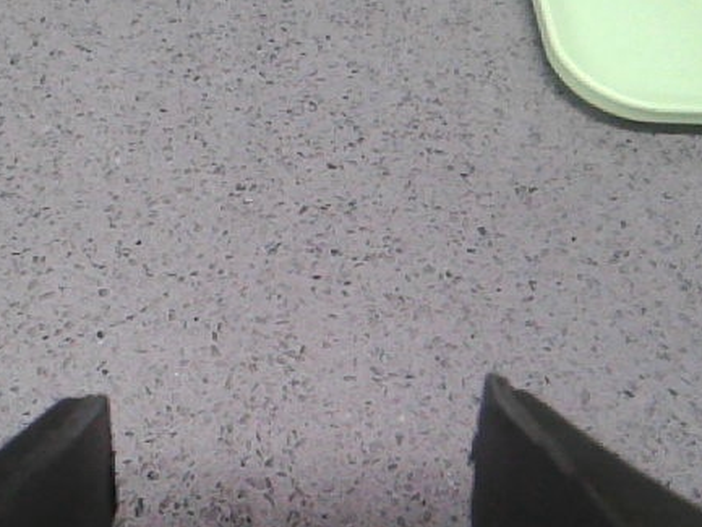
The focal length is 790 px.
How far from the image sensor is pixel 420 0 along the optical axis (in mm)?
313

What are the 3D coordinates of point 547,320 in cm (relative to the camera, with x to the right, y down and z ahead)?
(5.8, 1.7, 24.4)

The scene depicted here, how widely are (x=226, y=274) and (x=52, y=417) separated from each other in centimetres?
13.4

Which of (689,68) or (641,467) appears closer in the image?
(641,467)

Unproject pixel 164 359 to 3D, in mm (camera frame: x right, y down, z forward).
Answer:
(-52, 27, 220)

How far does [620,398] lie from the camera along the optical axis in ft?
0.77

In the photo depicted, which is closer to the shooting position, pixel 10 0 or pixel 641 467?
pixel 641 467

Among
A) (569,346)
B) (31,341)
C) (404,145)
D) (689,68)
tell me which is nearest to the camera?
(31,341)

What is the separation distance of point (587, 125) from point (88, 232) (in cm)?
17.5

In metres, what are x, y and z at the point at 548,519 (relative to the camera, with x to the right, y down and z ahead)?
(0.023, 0.030, 0.094)

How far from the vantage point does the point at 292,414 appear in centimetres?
21.7

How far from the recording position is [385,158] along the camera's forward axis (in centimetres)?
26.9

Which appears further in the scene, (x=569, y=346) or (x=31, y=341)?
(x=569, y=346)

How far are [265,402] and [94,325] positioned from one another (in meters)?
0.05

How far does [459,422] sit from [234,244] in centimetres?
8.5

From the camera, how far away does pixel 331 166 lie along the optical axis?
264mm

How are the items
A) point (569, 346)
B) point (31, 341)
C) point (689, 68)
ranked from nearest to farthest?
1. point (31, 341)
2. point (569, 346)
3. point (689, 68)

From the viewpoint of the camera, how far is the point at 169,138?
0.26 meters

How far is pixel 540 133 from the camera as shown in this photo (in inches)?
11.16

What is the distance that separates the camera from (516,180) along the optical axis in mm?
271

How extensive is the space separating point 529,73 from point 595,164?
0.146ft

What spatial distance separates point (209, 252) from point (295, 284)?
28mm

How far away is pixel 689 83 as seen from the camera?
30.4 cm
